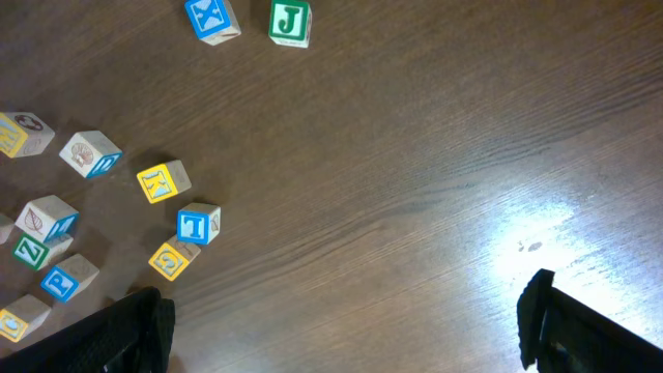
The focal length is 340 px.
[request] Treating the picture as a map oriented with south at the top, which is further south: the green-lettered block at (x=291, y=21) or the wooden block at (x=47, y=218)?
A) the wooden block
B) the green-lettered block
[reply] B
[request] In image terms, which way, left or right, should the gripper shift to go from the green-lettered block at (x=291, y=21) over to the wooden block at (x=47, y=218)?
A) left
B) right
[reply] A
[request] Suppose the green-lettered block at (x=291, y=21) is moved to where the wooden block at (x=47, y=218) now sits. Which way does it go in the image, right or left?
A) right
B) left
[reply] B
